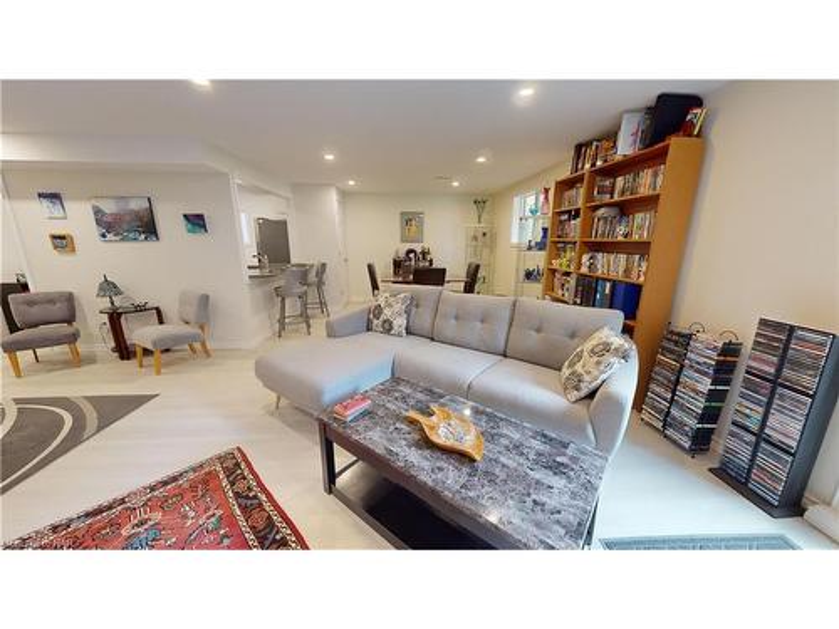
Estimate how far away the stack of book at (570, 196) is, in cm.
296.9
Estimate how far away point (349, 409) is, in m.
1.369
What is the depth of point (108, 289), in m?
2.938
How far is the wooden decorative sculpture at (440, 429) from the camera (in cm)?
119.4
